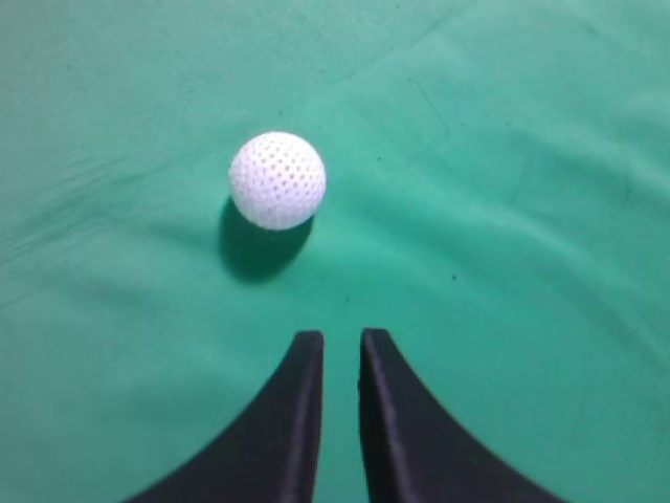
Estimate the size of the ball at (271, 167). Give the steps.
True size ~ 3.9 cm
Opposite edges: (255, 136), (299, 223)
Size in the image = sqrt((299 - 255)**2 + (223 - 136)**2) = 97 px
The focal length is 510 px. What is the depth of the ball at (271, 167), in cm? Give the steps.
Distance from the camera = focal length * true size / size in the image = 510 * 3.9 / 97 = 20.5 cm
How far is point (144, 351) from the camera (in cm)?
23.1
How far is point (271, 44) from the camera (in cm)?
24.0
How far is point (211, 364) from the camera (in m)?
0.231
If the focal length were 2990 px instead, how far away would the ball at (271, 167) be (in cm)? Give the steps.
Distance from the camera = focal length * true size / size in the image = 2990 * 3.9 / 97 = 120.2 cm
